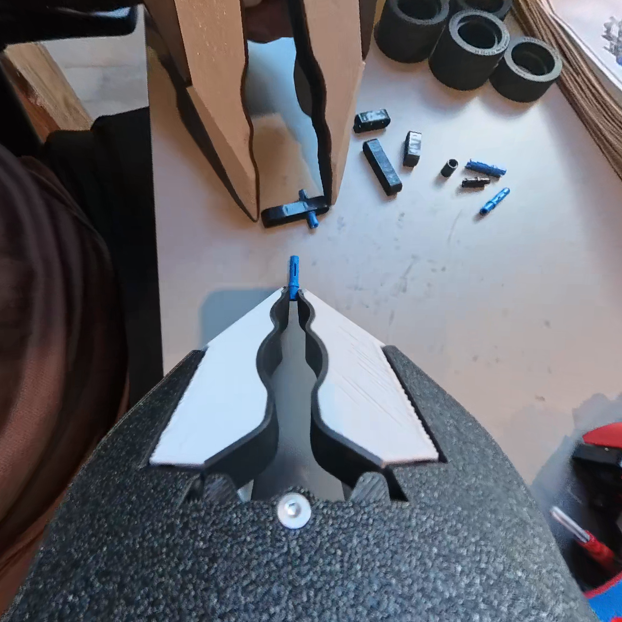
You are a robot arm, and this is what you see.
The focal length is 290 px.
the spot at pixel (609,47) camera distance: 22.5 centimeters.
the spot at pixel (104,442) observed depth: 6.3 centimeters.
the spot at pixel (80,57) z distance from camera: 103.5 centimeters.
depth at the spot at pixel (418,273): 17.5 centimeters.
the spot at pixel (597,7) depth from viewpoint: 24.1 centimeters.
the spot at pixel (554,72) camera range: 21.5 centimeters.
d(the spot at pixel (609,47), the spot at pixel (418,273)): 22.4 centimeters.
